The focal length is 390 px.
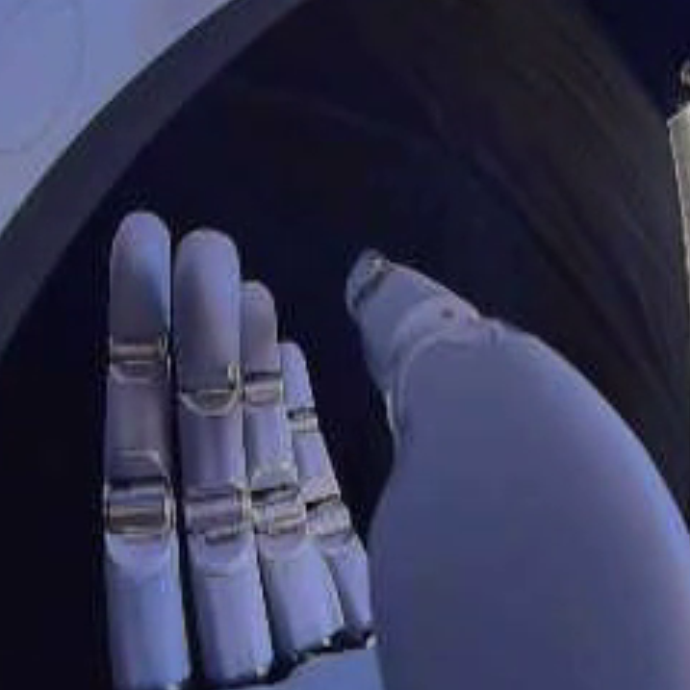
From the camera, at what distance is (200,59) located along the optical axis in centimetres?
28.3

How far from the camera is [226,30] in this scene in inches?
11.46

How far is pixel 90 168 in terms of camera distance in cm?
23.0

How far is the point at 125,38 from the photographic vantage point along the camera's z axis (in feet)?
0.612
